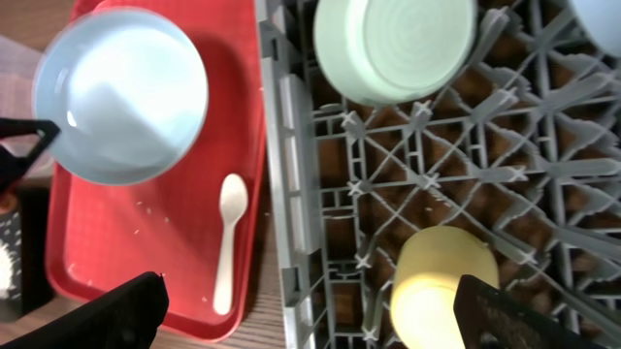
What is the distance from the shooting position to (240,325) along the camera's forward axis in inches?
13.94

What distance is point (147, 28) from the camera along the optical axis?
33.1 centimetres

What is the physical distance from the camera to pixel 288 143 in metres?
0.267

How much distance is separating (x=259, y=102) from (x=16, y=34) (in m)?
0.416

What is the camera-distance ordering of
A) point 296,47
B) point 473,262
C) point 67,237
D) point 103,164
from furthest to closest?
point 67,237 > point 103,164 > point 296,47 > point 473,262

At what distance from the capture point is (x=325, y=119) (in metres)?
0.315

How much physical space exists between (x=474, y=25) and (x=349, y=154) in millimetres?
143

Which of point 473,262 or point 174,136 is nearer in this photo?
point 473,262

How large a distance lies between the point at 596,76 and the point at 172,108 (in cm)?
36.2

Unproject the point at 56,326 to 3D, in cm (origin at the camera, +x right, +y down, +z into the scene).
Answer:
(-4.9, 3.0, 6.1)

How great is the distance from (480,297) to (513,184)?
0.235 meters

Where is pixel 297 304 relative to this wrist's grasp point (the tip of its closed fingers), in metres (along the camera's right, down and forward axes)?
(-0.007, 0.065, 0.145)

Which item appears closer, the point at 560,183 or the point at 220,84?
the point at 560,183

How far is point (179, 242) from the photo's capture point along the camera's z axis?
37.5 cm

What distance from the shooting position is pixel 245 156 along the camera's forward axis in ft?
1.153

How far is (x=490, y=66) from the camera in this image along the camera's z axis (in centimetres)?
27.8

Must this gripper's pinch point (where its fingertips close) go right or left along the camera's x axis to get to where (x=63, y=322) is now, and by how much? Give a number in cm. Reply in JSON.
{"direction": "left", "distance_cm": 4.9}

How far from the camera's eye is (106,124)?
1.142ft

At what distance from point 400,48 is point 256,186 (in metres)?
0.196

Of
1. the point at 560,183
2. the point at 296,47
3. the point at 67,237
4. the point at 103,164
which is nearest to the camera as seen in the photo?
the point at 560,183

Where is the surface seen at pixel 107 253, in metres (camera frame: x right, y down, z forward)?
(-0.261, 0.104, 0.407)

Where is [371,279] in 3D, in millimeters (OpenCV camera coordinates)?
(62, 104, 307)

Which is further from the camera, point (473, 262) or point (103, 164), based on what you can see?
point (103, 164)

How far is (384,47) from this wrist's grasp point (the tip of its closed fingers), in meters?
0.173

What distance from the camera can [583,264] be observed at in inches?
10.14

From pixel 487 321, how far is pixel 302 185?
204 millimetres

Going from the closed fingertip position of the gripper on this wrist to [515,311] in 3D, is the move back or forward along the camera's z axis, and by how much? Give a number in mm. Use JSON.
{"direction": "back", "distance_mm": 26}
